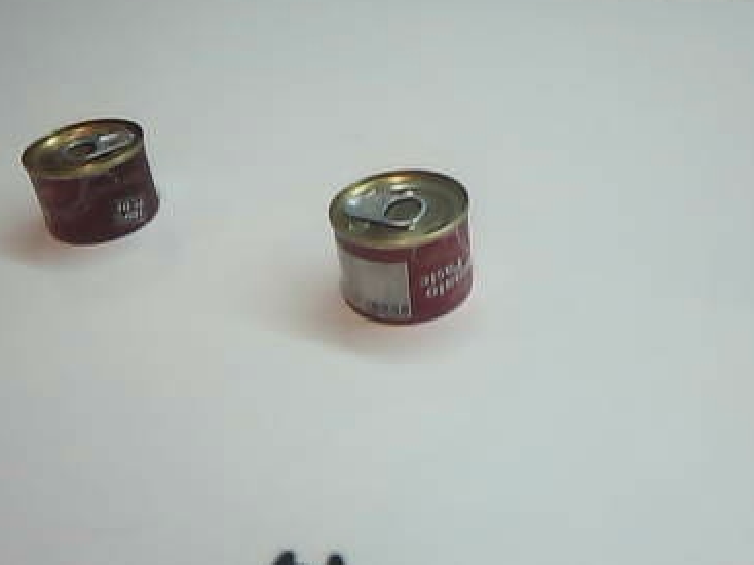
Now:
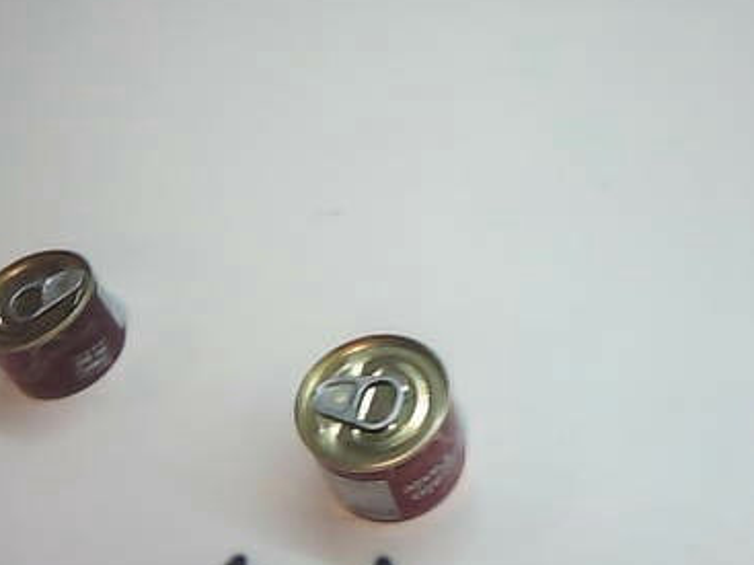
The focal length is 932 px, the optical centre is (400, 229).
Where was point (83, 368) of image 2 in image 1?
[121, 215]
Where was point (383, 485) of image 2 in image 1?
[402, 270]
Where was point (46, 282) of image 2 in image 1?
[100, 139]
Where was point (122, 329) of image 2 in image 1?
[157, 199]
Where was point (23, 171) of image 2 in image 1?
[70, 103]
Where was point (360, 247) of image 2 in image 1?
[381, 157]
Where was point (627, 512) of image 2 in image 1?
[616, 321]
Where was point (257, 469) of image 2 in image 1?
[279, 291]
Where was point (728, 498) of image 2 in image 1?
[706, 313]
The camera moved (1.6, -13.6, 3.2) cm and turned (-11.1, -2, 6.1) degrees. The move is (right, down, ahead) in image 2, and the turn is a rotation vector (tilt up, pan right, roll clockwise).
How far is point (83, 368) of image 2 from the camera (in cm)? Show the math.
Same point in image 1: (121, 215)
Lens distortion: small
Without the rotation = (121, 215) rotated by (11.1, 2, -6.1) degrees = (142, 62)
Parallax in y = 62 - 368 = -306 px
Pixels from centre = 62 - 229 = -167 px
Depth = (focal length * move down - pixels from centre * move ahead) / parallax = (932 * (-13.6) - (-167) * 3.2) / (-306) = (-12675.2 - (-534.4)) / (-306) = -12140.8 / (-306) = 39.7 cm
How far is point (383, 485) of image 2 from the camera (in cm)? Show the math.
Same point in image 1: (402, 270)
Lens distortion: small
Without the rotation = (402, 270) rotated by (11.1, 2, -6.1) degrees = (429, 86)
Parallax in y = 86 - 485 = -399 px
Pixels from centre = 86 - 229 = -143 px
Depth = (focal length * move down - pixels from centre * move ahead) / parallax = (932 * (-13.6) - (-143) * 3.2) / (-399) = (-12675.2 - (-457.6)) / (-399) = -12217.6 / (-399) = 30.6 cm
